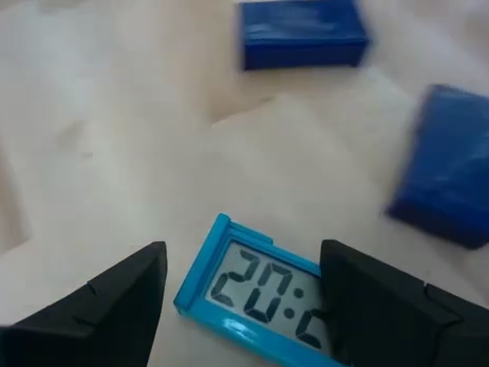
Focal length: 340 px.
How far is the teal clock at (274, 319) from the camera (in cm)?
9.5
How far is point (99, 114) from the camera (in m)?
0.15
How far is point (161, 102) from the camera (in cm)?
14.8
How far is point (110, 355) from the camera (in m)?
0.06
